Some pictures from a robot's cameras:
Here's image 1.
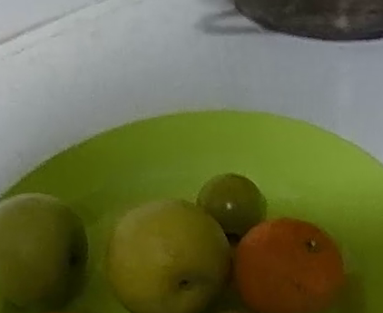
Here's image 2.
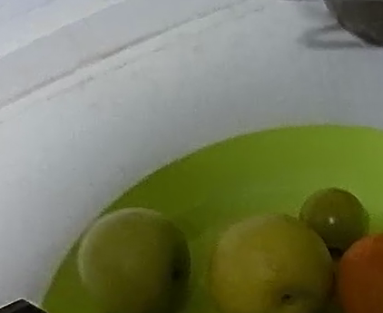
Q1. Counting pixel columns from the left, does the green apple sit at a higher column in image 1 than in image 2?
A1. no

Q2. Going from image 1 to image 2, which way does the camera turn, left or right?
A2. left

